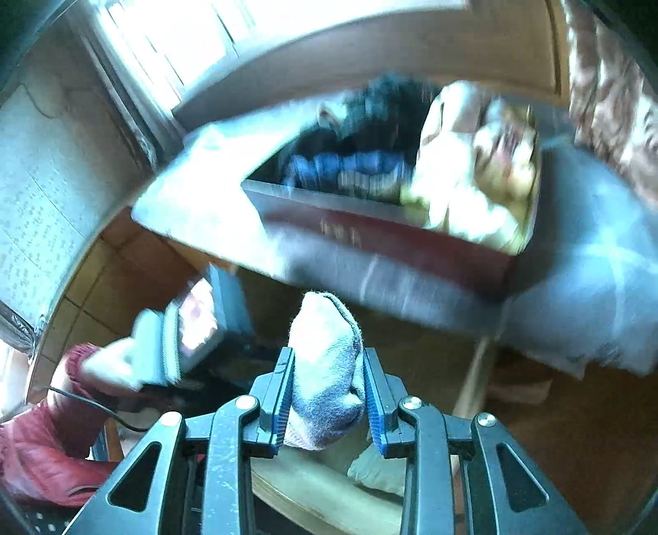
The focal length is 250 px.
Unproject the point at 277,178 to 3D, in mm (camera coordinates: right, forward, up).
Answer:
(-58, 273, 126)

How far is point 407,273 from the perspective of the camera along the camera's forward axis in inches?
8.18

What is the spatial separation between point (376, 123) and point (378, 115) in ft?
0.03

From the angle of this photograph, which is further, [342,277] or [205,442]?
[342,277]

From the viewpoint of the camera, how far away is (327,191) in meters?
0.23

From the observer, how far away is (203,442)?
0.06 meters

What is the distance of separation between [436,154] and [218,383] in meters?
0.25

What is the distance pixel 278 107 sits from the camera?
1.875 ft

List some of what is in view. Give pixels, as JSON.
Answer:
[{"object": "dark red box", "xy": [391, 243]}]

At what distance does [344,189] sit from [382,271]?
0.08m

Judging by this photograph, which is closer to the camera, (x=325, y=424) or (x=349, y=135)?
(x=325, y=424)

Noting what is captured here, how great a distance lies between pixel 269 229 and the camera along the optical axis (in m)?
0.31

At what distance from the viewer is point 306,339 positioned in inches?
4.43

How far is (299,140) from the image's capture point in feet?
0.80

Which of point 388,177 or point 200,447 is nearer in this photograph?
point 200,447

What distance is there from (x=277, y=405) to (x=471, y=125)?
276 mm

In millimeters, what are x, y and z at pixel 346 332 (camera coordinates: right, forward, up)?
(8, 110, -20)

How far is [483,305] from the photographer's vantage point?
167mm
